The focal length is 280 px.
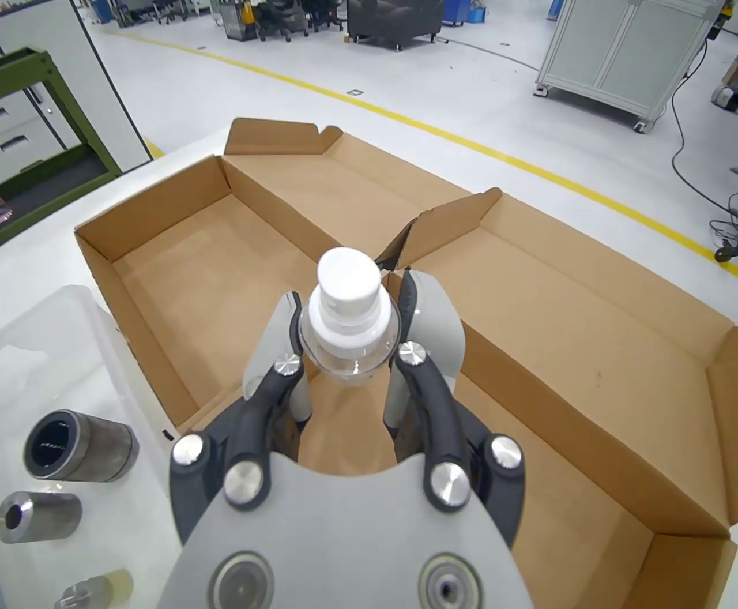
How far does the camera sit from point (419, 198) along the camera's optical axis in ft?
1.470

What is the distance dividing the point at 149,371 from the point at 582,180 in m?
2.080

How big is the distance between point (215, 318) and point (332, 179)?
0.273 meters

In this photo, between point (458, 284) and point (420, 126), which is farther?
point (420, 126)

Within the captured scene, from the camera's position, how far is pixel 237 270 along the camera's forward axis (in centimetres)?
36.6

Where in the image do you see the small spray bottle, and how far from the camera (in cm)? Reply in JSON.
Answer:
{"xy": [349, 323], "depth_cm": 8.5}

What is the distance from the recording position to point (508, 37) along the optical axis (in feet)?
11.375

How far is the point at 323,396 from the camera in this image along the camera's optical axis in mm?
275

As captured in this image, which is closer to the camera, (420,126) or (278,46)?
(420,126)

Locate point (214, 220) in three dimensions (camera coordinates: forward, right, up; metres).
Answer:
(0.421, -0.221, 0.112)

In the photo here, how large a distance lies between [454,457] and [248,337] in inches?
11.47

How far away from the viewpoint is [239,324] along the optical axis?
1.056ft

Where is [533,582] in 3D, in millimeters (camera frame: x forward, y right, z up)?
(189, 137, -225)

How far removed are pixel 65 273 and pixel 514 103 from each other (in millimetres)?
2866

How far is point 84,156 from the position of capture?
914mm

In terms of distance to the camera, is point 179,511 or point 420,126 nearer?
point 179,511

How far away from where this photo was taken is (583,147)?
1735 millimetres

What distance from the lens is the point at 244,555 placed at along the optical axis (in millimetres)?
47
